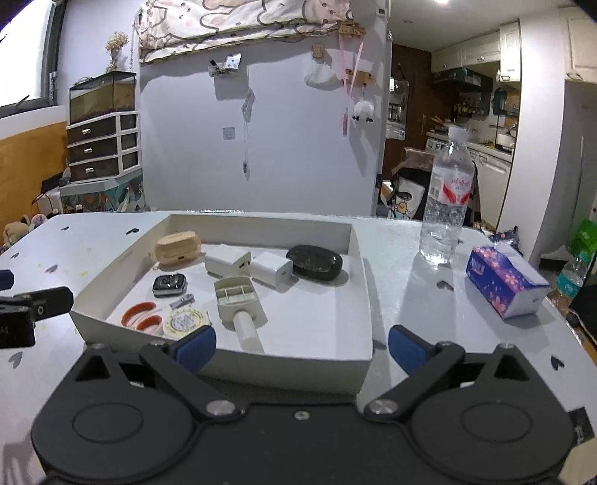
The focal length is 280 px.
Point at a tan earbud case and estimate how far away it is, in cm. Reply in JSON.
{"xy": [178, 244], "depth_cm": 37.0}
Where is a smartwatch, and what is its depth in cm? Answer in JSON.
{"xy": [170, 285], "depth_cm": 31.6}
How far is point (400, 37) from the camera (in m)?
2.057
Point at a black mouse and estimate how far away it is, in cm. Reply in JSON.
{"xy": [314, 260], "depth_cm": 35.8}
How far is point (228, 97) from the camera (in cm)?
98.5
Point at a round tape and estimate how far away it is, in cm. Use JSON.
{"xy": [184, 322], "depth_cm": 25.7}
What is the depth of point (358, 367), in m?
0.192
